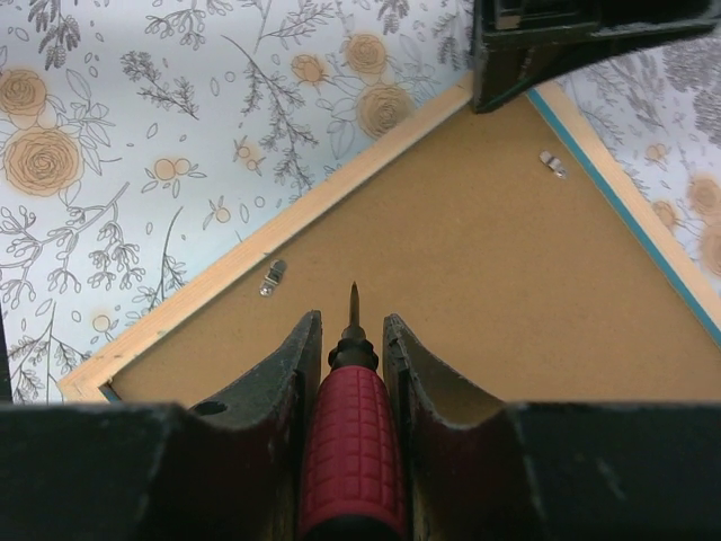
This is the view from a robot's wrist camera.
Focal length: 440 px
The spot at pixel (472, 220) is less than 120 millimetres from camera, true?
No.
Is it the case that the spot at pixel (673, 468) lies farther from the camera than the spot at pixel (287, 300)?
No.
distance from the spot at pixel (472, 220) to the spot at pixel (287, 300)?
124 millimetres.
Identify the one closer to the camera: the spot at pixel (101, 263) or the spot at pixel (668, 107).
The spot at pixel (101, 263).
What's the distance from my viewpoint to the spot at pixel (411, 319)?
264 millimetres.
